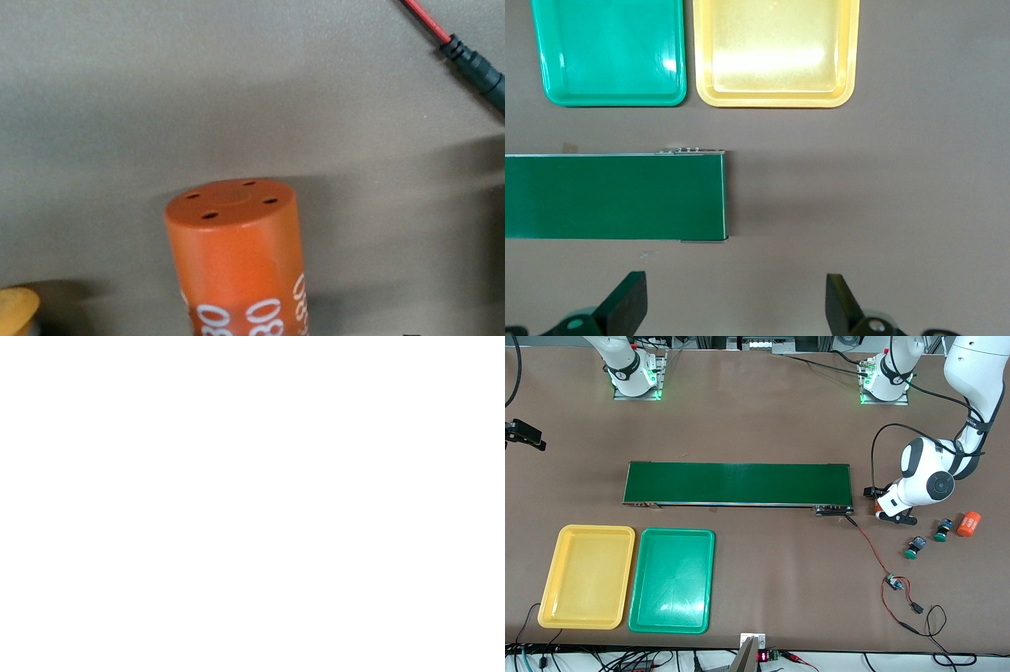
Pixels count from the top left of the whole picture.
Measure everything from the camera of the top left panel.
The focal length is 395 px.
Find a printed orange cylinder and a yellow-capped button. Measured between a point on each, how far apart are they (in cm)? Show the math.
Printed orange cylinder: pixel (244, 299), depth ~ 12.7 cm
Yellow-capped button: pixel (6, 320), depth ~ 14.5 cm
Difference across the image ~ 9.3 cm
Depth difference = 14.5 - 12.7 = 1.8 cm
Straight-line distance = sqrt(difference across the image**2 + depth difference**2) = sqrt(9.3**2 + 1.8**2) = 9.5 cm
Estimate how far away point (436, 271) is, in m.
0.18
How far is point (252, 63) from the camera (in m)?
0.14
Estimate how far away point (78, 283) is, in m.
0.17
